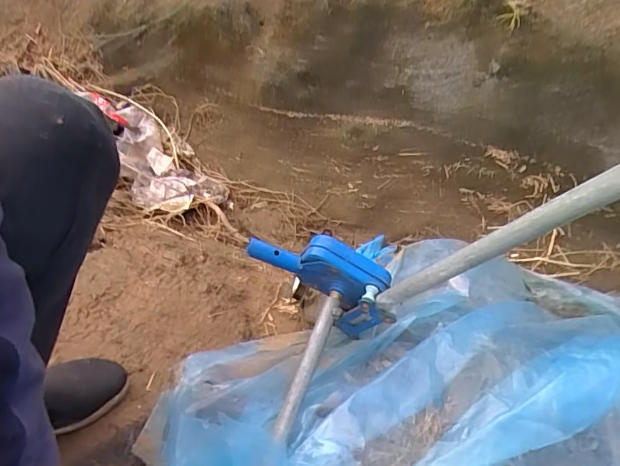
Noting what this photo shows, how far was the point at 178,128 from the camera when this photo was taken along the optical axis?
1.713 meters

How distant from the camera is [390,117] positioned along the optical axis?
4.641ft

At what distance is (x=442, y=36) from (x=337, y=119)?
38.7 cm

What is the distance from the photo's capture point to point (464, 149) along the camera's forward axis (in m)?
1.335

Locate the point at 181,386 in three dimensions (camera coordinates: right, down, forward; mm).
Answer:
(-175, 208, 643)

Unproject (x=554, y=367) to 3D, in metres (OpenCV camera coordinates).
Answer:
(0.400, 0.220, 0.778)

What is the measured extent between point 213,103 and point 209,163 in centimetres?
21.3

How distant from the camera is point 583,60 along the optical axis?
1.142 m

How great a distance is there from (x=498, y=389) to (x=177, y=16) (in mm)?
1446

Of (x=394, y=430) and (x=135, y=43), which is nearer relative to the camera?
(x=394, y=430)

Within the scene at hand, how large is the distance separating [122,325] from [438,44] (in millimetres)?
1058

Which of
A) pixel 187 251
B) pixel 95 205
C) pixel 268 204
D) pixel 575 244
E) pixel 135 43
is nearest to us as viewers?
pixel 95 205

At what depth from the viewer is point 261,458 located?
22.78 inches

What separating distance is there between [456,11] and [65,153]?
113.7cm

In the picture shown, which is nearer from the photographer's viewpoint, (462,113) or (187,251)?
(187,251)

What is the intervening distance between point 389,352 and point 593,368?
297 mm

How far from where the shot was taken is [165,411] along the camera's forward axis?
2.109 ft

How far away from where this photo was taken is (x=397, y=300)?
0.675 m

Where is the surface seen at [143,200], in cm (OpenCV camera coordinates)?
(-55.9, -11.0, 156.8)

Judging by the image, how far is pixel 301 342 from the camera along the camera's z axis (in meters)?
0.753

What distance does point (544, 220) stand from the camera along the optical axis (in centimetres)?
44.5

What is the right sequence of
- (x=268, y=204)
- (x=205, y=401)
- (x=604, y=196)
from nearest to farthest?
(x=604, y=196) < (x=205, y=401) < (x=268, y=204)

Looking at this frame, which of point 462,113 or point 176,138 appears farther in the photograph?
point 176,138
